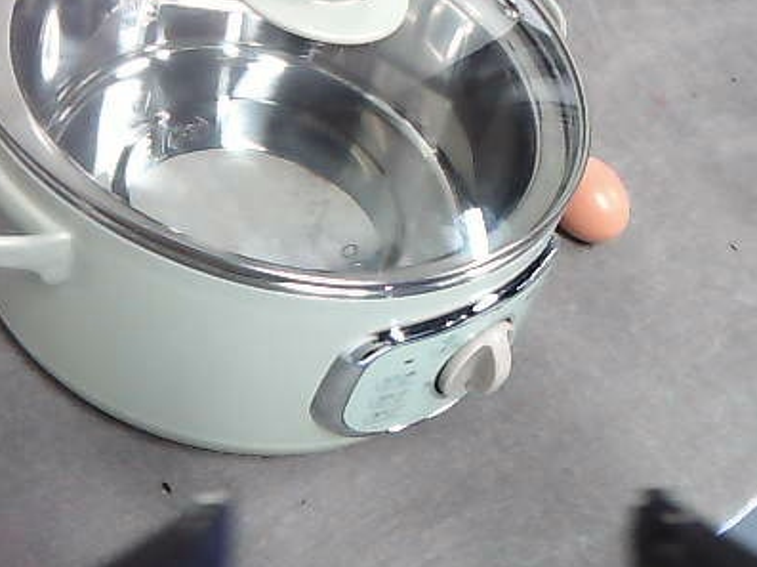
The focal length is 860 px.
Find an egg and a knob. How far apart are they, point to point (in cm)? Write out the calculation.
Egg: pixel (597, 212), depth ≈ 51.3 cm
Knob: pixel (479, 369), depth ≈ 33.9 cm
Difference in the image plane ≈ 11.8 cm
Depth difference = 51.3 - 33.9 = 17.4 cm
Total distance = √(difference in the image plane² + depth difference²) = √(11.8² + 17.4²) = 21.0 cm
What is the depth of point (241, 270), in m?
0.27
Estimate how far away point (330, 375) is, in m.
0.31
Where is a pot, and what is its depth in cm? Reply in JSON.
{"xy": [265, 130], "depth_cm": 45.7}
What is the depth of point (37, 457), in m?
0.35
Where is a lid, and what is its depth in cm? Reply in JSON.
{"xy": [288, 86], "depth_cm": 44.3}
